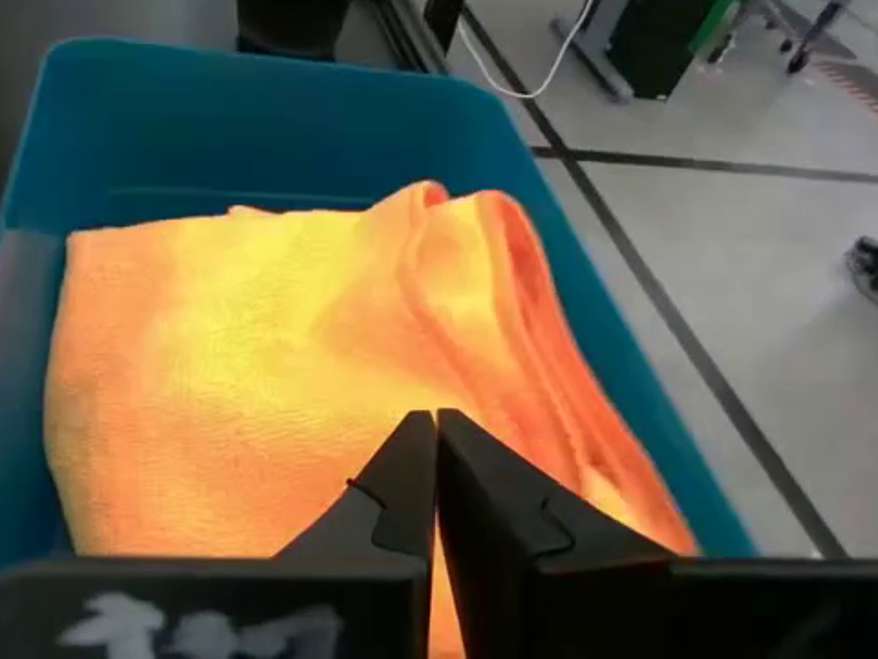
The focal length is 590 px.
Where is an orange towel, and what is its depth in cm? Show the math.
Pixel: (264, 330)
Edge pixels: (47, 372), (587, 367)
Apparent span = √((587 - 47)² + (372 - 367)²) = 540 px
True span ≈ 16.6 cm
Depth = focal length · true span / apparent span = 590 · 16.6 / 540 = 18.1 cm
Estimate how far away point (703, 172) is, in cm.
225.6
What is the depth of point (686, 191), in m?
2.139
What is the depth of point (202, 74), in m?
0.237
